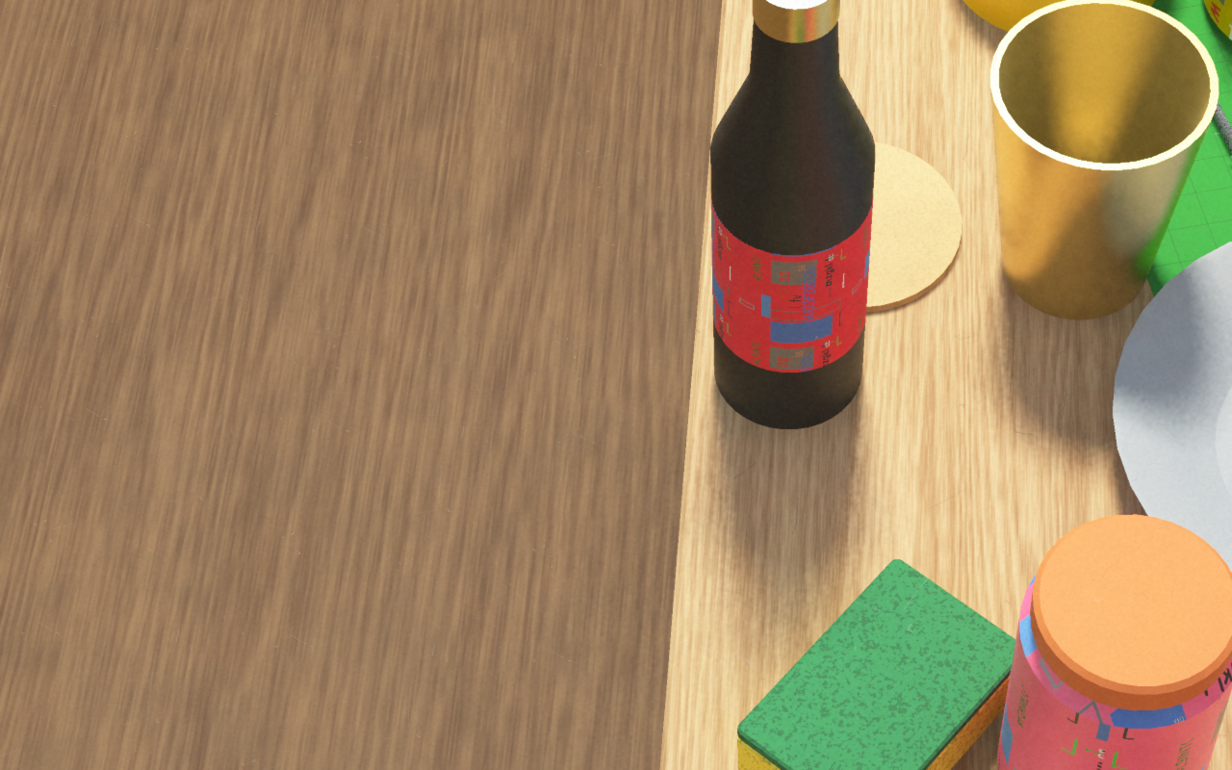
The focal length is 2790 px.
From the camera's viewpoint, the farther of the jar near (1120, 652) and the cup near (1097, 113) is the cup.
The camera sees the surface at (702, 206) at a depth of 91.8 inches.
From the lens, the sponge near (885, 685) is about 39.6 inches away.
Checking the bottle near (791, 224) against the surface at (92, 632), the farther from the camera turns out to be the surface at (92, 632).
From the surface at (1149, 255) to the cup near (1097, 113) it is 2.5 inches.
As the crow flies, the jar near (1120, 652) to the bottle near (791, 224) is 7.9 inches.
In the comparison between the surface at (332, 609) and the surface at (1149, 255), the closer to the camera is the surface at (1149, 255).
